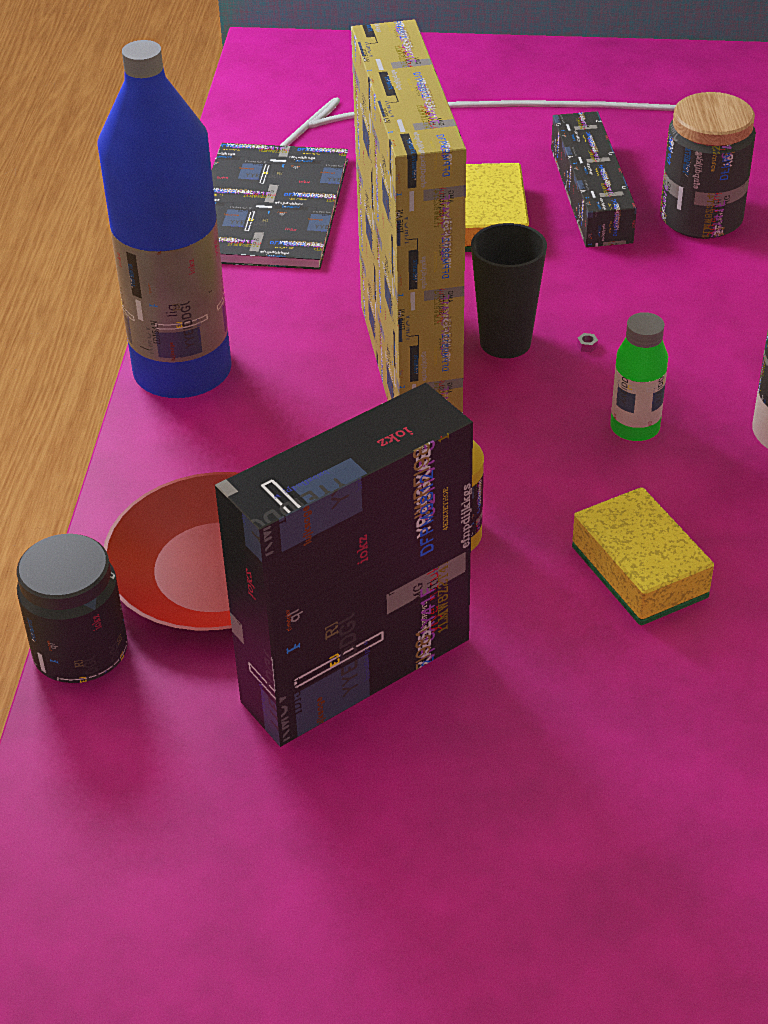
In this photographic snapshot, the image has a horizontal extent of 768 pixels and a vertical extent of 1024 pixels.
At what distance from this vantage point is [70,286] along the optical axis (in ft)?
10.238

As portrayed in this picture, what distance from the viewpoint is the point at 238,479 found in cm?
112.7

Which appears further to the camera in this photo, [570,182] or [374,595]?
[570,182]

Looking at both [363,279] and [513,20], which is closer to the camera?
[363,279]

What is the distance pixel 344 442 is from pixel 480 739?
0.809 feet

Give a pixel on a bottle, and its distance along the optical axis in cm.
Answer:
(164, 232), 140.6 cm

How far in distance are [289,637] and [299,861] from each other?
0.150m

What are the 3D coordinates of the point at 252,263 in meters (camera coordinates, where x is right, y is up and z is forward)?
(-0.125, 0.236, 1.666)

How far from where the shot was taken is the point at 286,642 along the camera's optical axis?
1.177 metres

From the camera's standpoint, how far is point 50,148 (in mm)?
3454

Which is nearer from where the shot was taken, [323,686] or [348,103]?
[323,686]

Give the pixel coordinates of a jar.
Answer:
(707, 165)

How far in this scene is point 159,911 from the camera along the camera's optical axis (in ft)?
3.761

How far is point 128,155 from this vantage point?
136.5cm

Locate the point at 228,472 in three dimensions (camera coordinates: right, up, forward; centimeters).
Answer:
(-12.6, 3.2, 141.8)

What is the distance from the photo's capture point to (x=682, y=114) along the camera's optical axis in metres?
1.622

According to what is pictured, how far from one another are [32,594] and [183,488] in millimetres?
214

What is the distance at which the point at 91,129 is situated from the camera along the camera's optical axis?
350.2cm

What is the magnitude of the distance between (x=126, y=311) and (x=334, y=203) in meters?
0.326
